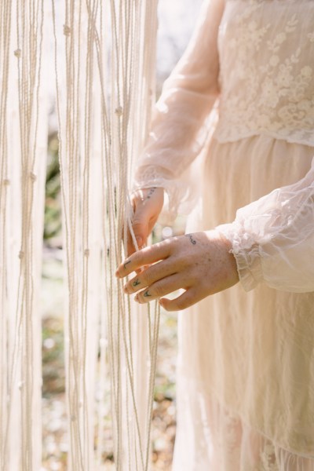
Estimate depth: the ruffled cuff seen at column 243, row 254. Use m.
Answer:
Around 1.101 m
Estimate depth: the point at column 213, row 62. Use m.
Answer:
Around 1.395 m
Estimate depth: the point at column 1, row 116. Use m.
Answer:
Around 1.279 m
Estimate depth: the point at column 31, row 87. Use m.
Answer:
Around 1.260 m
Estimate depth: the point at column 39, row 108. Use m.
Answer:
Around 1.326 m
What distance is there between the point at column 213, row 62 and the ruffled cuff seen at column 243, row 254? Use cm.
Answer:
Around 43.6 cm
